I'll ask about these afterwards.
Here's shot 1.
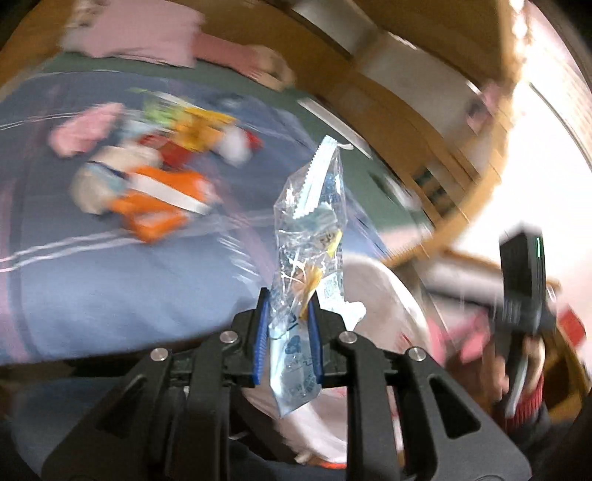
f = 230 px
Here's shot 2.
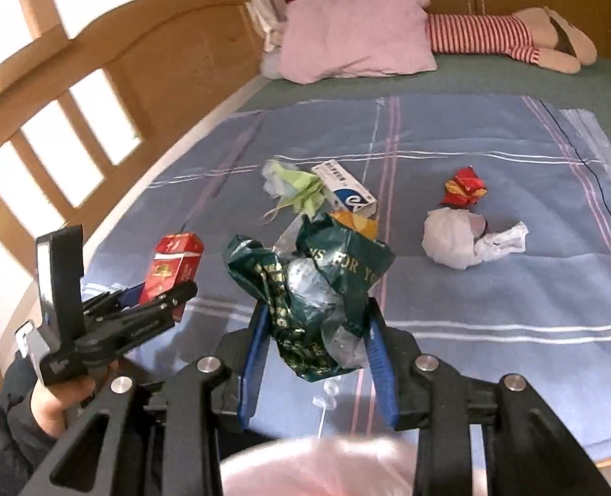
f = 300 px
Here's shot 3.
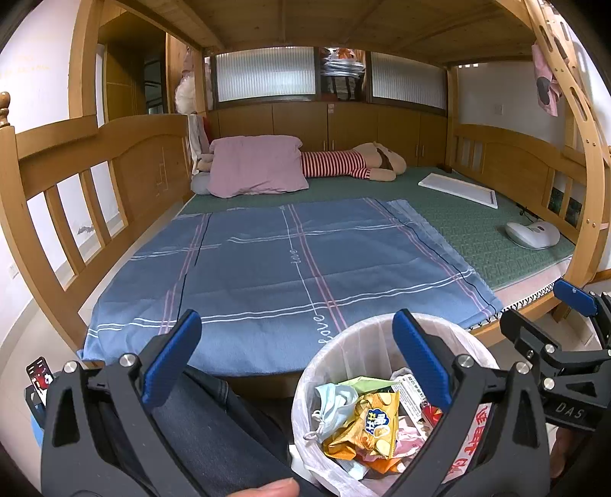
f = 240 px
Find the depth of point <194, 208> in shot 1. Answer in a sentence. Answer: Point <194, 208> in shot 1 sits about 10.6 inches away.
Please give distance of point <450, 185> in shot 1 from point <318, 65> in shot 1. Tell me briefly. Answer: Straight line: 52.2 inches.
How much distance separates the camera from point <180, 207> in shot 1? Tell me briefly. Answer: Estimated at 9.8 inches.
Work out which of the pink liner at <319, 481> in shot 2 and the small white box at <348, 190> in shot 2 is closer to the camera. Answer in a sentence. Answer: The pink liner is in front.
